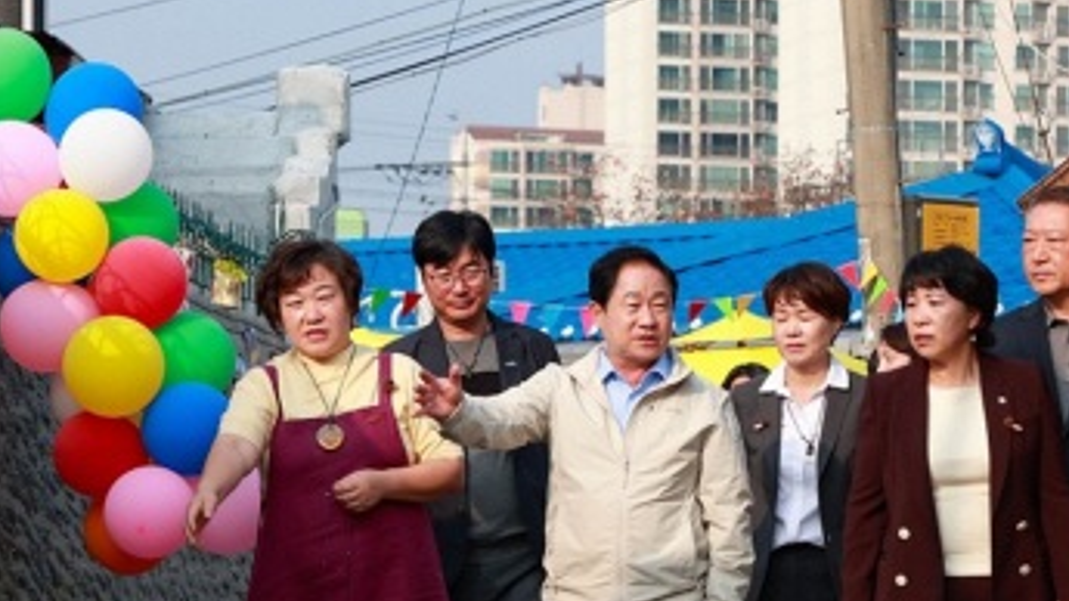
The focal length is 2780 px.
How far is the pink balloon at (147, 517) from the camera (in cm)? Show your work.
Edge pixels: (151, 464), (151, 559)
Actual size ≈ 31.0 cm
Size in the image = 559 − 464 = 95 px
Distance = focal length × actual size / size in the image = 2780 × 31.0 / 95 = 907.2 cm
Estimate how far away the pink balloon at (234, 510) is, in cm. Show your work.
Edge pixels: (258, 473), (216, 555)
Actual size ≈ 31.2 cm
Size in the image = √((258 − 216)² + (555 − 473)²) = 92 px
Distance = focal length × actual size / size in the image = 2780 × 31.2 / 92 = 942.8 cm
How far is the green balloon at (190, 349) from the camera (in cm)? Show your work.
Edge pixels: (160, 348), (235, 348)
Actual size ≈ 25.4 cm
Size in the image = 235 − 160 = 75 px
Distance = focal length × actual size / size in the image = 2780 × 25.4 / 75 = 941.5 cm
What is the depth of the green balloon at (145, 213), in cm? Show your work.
Edge pixels: (103, 213), (179, 213)
Actual size ≈ 25.8 cm
Size in the image = 179 − 103 = 76 px
Distance = focal length × actual size / size in the image = 2780 × 25.8 / 76 = 943.7 cm
